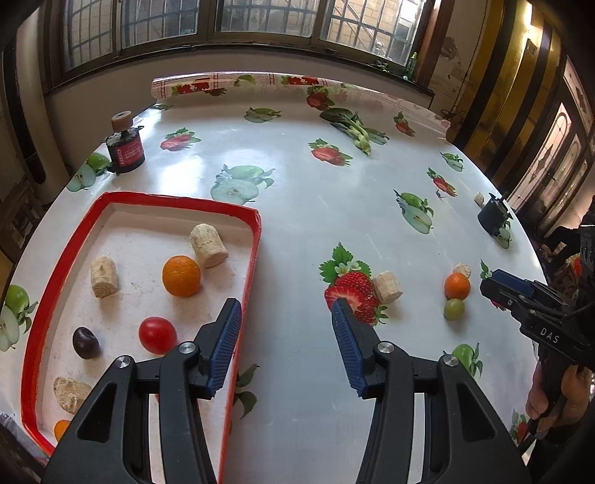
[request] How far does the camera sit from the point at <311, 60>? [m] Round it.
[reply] around 0.94 m
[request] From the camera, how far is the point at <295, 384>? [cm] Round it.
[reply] around 16 cm
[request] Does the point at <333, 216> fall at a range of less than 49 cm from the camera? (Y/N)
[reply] Y
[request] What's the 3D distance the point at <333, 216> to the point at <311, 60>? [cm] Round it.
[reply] around 117 cm
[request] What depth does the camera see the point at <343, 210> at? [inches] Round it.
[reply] around 11 in
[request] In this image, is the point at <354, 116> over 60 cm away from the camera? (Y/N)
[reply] N
